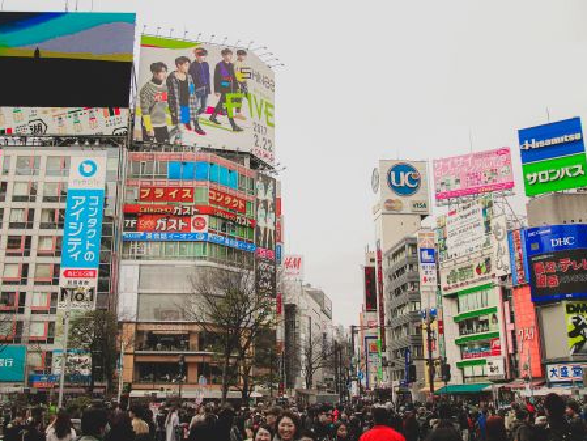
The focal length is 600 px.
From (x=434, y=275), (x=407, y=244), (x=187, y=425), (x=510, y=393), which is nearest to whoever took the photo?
(x=187, y=425)

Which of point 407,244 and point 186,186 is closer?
point 186,186

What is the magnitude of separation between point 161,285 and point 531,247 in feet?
112

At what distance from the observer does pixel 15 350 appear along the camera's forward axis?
5308cm

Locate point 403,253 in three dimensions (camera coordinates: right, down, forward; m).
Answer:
(14.58, 4.35, 80.32)

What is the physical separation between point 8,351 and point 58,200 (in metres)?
15.5

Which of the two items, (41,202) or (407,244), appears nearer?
(41,202)

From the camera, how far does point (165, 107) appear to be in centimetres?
6385

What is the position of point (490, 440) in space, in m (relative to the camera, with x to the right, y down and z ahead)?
(2.71, 3.02, 8.34)

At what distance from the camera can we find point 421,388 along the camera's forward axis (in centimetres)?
7221

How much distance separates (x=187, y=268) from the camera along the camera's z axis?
59.1 metres

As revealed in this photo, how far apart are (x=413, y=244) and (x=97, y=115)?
41.9 m

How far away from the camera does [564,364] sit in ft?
157

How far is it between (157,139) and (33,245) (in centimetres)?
1643

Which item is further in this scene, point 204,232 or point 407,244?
point 407,244

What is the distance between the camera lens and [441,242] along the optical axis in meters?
64.6

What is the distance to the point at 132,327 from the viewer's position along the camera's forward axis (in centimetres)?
5707

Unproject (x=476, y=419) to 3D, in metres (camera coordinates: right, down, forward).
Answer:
(6.65, 7.23, 22.07)

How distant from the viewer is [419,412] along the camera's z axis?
78.5 ft

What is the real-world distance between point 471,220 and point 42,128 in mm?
44231

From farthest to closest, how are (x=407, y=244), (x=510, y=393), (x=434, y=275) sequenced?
1. (x=407, y=244)
2. (x=434, y=275)
3. (x=510, y=393)

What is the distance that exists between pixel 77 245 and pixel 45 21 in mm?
27750

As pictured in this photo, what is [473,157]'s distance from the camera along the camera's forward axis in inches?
2871
